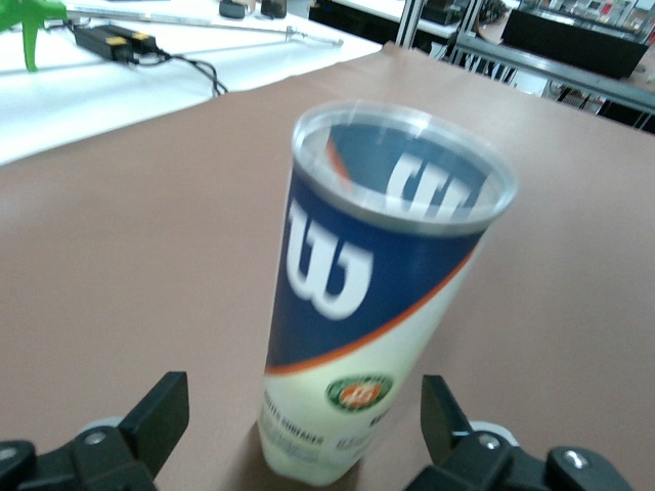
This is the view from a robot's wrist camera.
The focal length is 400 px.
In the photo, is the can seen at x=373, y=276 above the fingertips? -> yes
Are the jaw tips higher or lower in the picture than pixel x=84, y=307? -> lower
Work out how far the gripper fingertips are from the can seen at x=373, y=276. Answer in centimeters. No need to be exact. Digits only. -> 7
